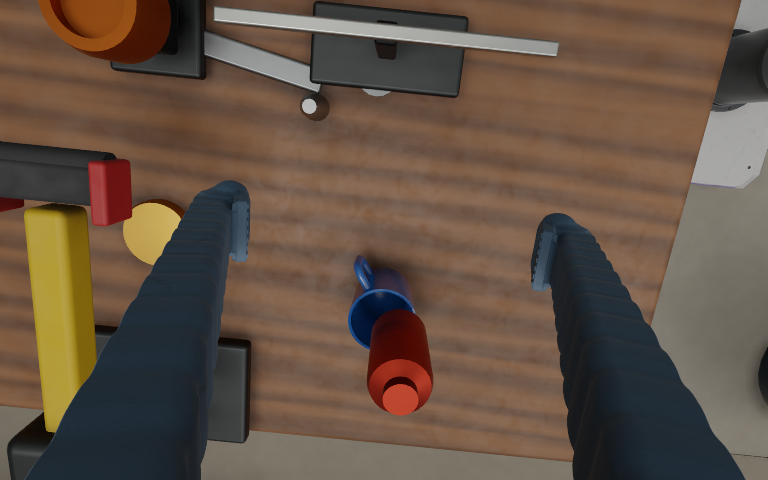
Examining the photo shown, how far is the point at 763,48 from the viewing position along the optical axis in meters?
0.918

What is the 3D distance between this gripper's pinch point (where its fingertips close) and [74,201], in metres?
0.316

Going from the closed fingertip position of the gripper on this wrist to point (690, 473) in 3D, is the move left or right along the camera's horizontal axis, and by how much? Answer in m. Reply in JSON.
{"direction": "right", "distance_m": 0.048}

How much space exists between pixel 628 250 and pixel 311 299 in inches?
18.85

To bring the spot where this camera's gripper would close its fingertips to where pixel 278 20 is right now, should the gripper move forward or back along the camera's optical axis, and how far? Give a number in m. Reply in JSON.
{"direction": "forward", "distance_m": 0.150}

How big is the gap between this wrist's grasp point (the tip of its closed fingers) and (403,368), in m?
0.205

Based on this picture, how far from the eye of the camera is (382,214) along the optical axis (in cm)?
64.2

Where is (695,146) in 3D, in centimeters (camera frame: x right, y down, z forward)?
(43.1, -12.9, 60.8)

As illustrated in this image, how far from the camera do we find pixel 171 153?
2.052ft

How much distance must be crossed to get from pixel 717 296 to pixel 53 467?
74.90 inches

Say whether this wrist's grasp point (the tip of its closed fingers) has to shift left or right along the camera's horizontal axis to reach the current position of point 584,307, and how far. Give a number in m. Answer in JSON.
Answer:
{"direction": "right", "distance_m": 0.065}

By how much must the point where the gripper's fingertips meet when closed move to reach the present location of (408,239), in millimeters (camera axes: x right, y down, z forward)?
(30, 6, 348)

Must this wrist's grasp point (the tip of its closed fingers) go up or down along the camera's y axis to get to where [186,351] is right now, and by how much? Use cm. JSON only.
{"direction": "down", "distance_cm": 3.2}

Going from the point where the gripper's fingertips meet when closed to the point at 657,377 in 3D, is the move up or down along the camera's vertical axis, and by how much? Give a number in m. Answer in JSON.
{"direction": "down", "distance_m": 0.041}

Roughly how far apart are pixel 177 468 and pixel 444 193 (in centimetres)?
58.4

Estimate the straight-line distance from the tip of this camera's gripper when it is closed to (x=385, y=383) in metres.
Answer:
0.216

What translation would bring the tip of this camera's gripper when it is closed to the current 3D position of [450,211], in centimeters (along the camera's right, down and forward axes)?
(9.1, -3.5, 33.6)

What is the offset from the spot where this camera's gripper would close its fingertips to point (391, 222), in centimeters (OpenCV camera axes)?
(0.5, -1.9, 34.2)

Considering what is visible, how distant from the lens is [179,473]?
0.229 feet

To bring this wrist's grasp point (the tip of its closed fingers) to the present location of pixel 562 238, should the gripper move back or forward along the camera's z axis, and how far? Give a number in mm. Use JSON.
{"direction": "back", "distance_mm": 39}
